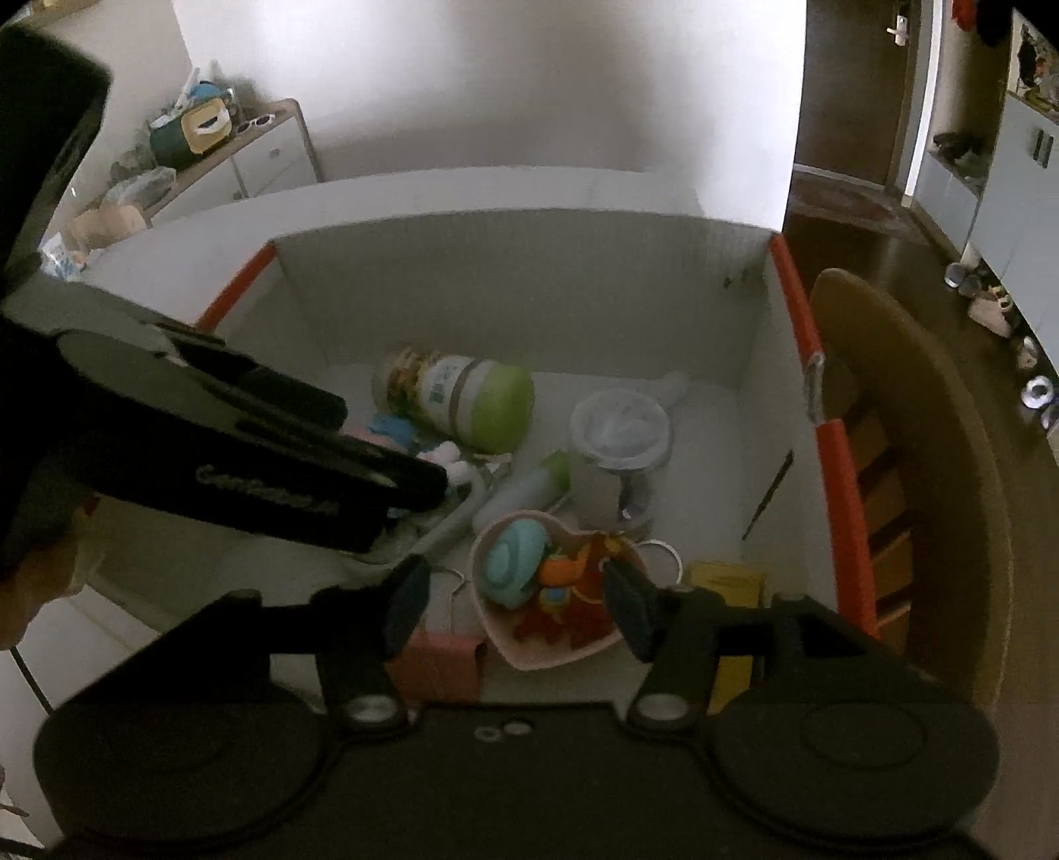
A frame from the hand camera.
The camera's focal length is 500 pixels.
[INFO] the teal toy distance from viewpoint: 18 centimetres
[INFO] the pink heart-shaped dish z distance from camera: 18 centimetres
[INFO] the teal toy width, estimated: 2 centimetres
